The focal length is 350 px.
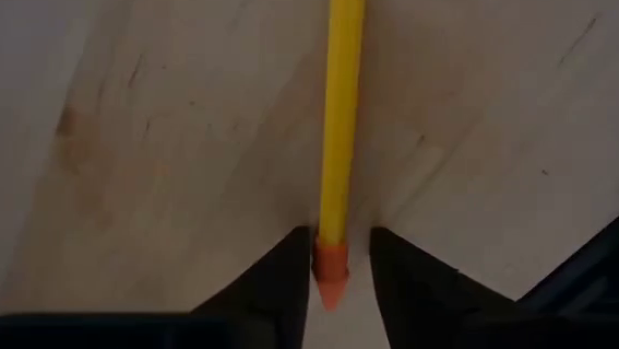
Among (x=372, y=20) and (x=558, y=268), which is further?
(x=558, y=268)

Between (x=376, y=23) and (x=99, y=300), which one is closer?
(x=376, y=23)

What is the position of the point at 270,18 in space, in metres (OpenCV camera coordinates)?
(-0.008, -0.031, 0.072)

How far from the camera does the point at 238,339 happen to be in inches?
1.34

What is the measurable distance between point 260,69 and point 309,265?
5.2cm

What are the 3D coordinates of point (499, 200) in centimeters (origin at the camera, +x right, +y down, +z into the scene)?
(4.9, 0.7, 9.1)

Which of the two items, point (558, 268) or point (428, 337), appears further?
point (558, 268)

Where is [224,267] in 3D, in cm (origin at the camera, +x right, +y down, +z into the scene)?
(-2.5, 2.8, 10.5)

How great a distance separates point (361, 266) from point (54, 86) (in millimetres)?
89

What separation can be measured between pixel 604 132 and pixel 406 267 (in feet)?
0.19

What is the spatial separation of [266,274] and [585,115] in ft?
0.26

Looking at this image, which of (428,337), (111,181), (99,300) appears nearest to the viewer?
(428,337)

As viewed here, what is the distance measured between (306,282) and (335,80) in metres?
0.05

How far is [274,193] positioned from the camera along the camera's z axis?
0.09 metres

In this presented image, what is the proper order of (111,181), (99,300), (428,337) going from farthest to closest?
(99,300) > (111,181) > (428,337)

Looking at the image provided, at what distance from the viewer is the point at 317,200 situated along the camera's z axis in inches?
3.58

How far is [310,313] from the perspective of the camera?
0.11m

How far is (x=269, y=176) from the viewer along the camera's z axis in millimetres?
88

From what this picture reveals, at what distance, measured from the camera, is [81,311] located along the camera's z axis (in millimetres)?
116

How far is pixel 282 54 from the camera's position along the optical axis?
2.94 inches

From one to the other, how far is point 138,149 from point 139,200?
1.5 cm

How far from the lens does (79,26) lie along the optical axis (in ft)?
0.25

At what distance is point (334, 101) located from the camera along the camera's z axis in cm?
7.6
